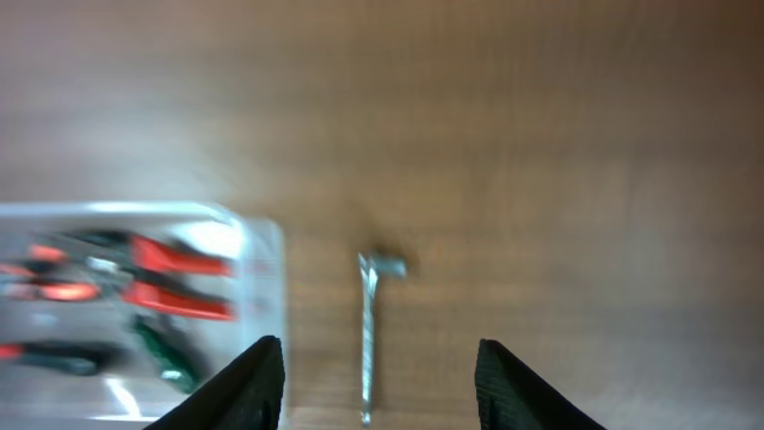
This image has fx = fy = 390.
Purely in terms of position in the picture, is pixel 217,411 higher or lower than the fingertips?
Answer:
In the picture, pixel 217,411 appears lower than the fingertips.
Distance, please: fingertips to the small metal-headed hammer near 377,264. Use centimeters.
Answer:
Approximately 19 cm.
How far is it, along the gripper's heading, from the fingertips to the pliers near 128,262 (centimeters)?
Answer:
Approximately 17 cm.
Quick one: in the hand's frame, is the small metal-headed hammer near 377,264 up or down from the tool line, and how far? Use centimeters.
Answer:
The gripper should go 8 cm down.
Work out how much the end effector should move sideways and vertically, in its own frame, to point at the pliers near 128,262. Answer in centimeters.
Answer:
Move 18 cm to the left and 8 cm down.
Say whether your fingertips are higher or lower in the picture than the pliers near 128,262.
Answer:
The fingertips are lower in the picture.
